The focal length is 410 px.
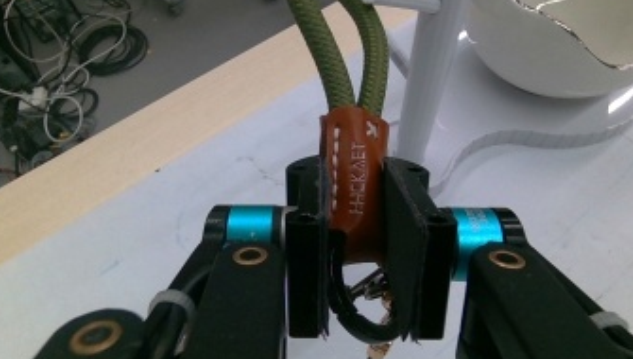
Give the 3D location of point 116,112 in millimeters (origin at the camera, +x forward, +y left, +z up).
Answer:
(1185, 584, 196)

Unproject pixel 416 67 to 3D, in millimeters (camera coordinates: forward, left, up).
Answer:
(199, -49, 55)

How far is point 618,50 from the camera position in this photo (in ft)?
0.937

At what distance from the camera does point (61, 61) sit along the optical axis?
1.285 metres

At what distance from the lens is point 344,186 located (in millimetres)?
90

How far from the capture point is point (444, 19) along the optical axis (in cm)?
16.9

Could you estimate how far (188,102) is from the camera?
1.156 feet

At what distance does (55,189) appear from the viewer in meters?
0.314

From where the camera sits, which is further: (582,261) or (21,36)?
(21,36)

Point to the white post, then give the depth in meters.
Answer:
(422, 78), 0.202 meters

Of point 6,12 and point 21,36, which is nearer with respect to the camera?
point 6,12

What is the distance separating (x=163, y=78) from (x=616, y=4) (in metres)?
1.193

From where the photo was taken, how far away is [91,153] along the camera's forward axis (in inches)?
12.98

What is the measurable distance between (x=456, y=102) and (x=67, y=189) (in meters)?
0.300

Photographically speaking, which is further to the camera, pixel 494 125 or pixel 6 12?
pixel 6 12

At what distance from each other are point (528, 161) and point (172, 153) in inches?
10.35

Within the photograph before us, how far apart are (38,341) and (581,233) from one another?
1.095ft

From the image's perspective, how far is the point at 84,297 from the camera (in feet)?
0.827
